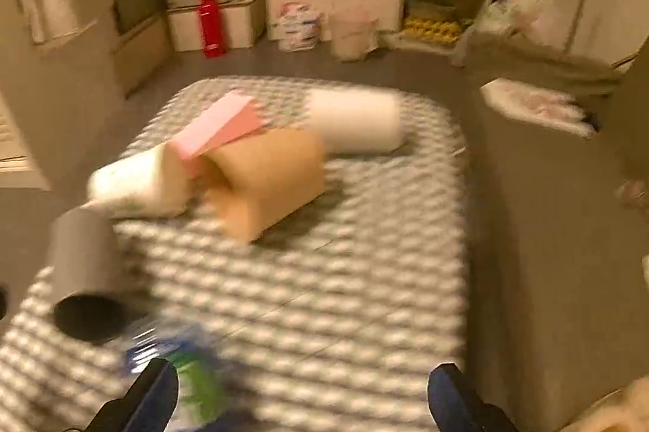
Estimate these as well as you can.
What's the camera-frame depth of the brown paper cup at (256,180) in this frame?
The brown paper cup at (256,180) sits about 272 millimetres away.
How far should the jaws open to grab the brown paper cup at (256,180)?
The brown paper cup at (256,180): about 72 millimetres.
